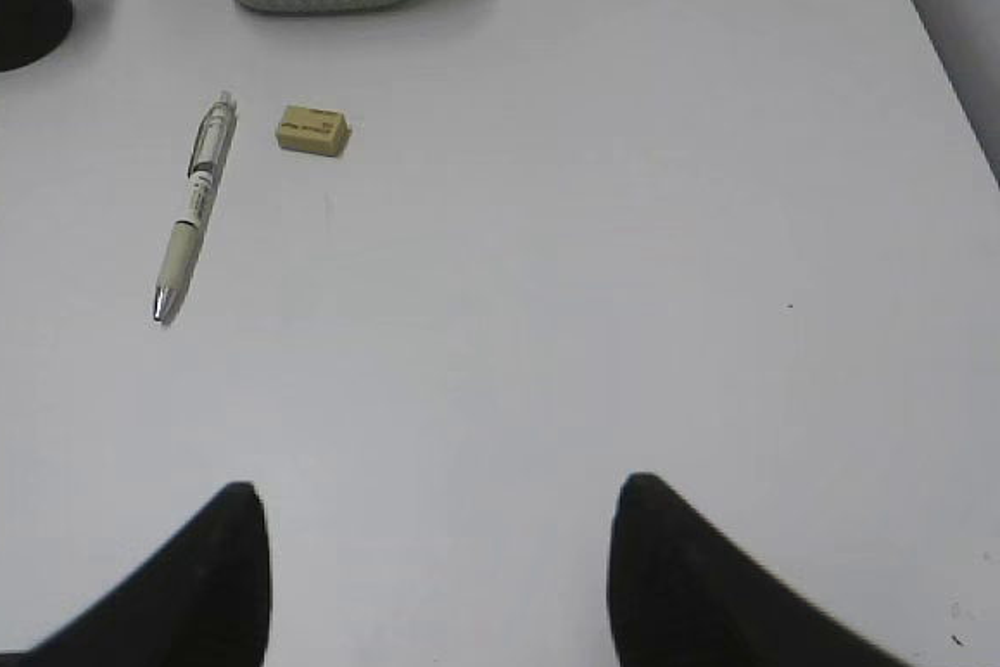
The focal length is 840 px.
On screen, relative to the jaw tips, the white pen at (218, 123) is higher.
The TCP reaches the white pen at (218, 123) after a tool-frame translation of 11.2 centimeters left, 0.4 centimeters up and 36.6 centimeters forward.
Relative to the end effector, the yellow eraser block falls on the left.
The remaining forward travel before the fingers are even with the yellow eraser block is 34.3 centimeters.
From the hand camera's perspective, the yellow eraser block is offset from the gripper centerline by 0.5 centimeters up.
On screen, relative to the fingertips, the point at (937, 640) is lower.
